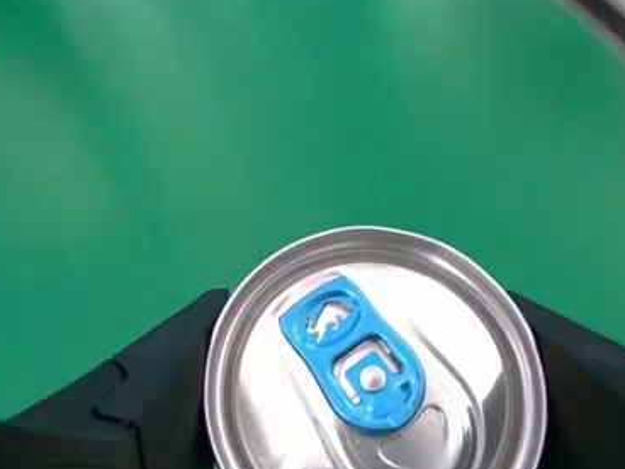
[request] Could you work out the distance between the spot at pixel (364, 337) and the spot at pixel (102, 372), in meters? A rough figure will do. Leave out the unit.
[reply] 0.04
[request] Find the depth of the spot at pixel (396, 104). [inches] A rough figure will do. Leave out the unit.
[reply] 13
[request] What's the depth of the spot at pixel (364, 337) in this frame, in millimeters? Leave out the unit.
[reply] 96
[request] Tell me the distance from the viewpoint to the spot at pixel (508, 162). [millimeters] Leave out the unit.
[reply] 308
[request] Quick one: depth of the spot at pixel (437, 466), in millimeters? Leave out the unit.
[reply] 86
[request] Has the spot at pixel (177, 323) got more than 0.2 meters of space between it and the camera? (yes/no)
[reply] No.
